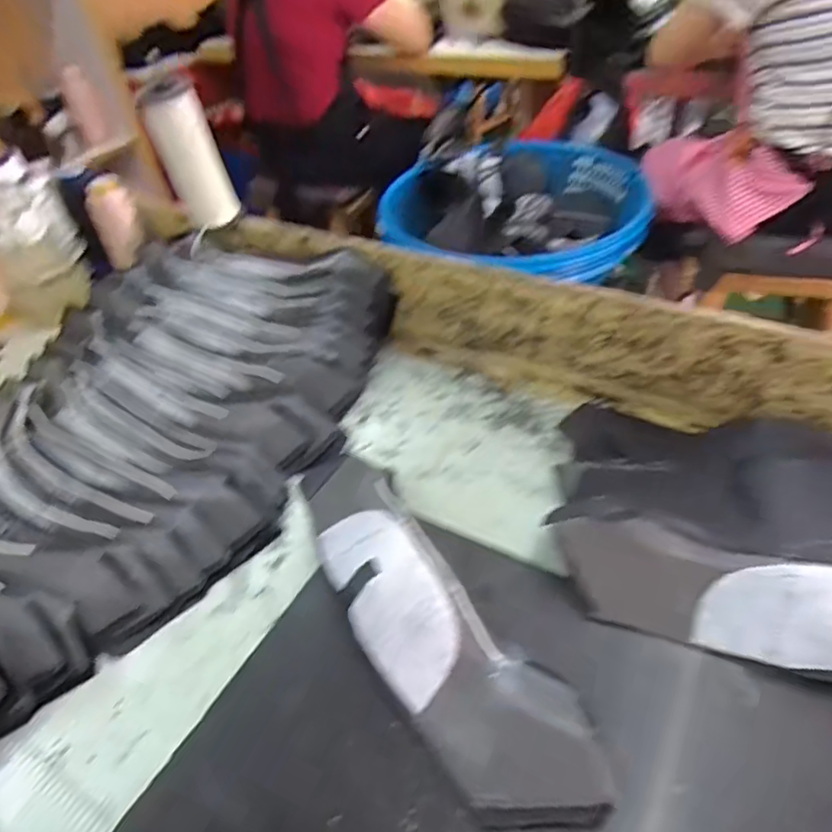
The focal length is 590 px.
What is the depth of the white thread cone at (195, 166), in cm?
62.2
